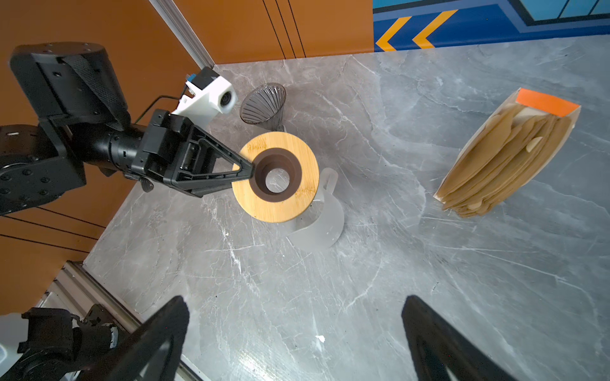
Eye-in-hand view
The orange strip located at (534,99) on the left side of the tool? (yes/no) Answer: No.
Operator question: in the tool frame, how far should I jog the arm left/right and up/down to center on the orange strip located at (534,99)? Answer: Right 10.6 inches / up 2.3 inches.
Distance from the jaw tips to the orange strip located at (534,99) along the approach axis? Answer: 7.5 inches.
